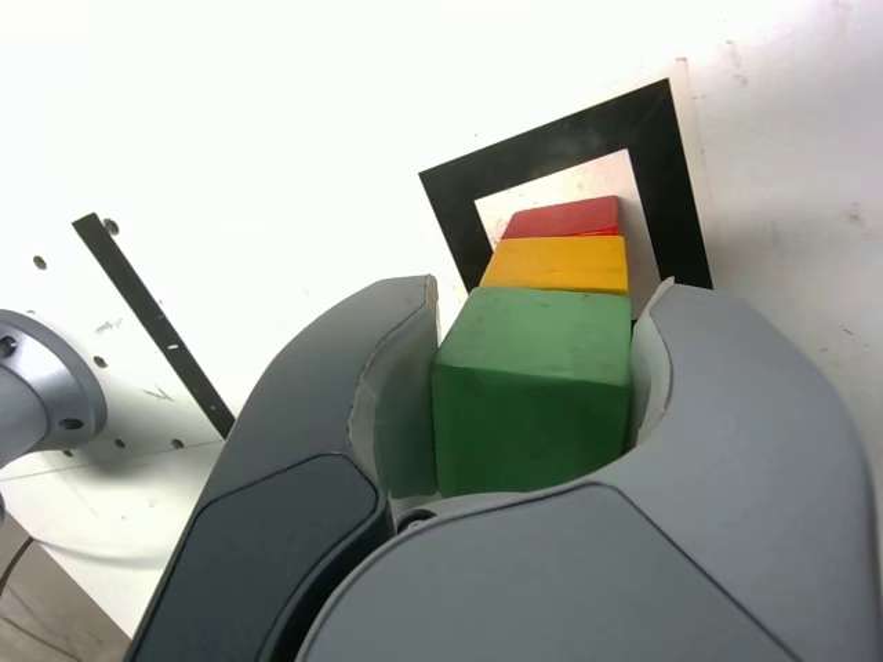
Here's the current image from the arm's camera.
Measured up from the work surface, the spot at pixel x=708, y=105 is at 0 millimeters.
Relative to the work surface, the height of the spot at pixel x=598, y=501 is 169 millimeters.
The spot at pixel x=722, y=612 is 180 millimeters above the work surface.
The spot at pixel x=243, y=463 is 168 millimeters above the work surface.
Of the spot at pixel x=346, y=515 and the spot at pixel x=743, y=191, the spot at pixel x=743, y=191 is lower.
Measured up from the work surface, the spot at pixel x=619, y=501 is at 169 millimeters.
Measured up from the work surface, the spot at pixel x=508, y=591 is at 181 millimeters.
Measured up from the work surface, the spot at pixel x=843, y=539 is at 169 millimeters.
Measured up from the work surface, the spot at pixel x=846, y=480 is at 161 millimeters.
